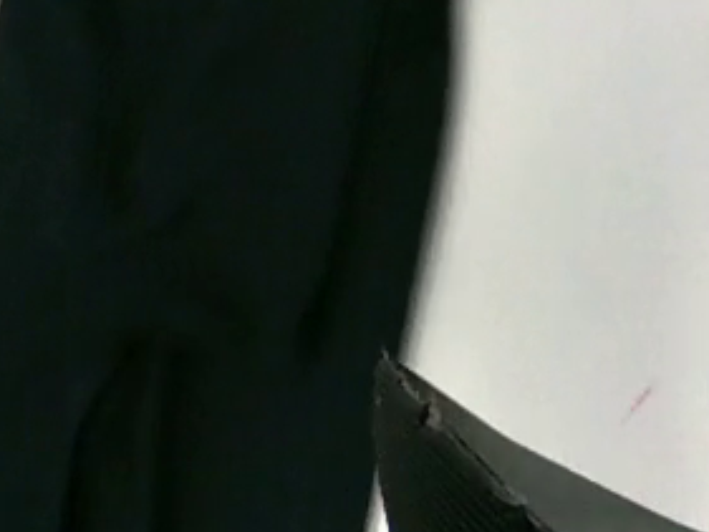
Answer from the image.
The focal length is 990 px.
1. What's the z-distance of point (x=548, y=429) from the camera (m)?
0.343 metres
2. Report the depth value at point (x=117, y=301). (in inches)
15.2 inches
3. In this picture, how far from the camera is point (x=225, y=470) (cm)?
36.4 centimetres
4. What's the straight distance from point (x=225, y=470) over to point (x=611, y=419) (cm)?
13.4 centimetres
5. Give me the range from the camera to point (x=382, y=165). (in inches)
14.5 inches
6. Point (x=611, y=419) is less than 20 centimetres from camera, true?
Nope
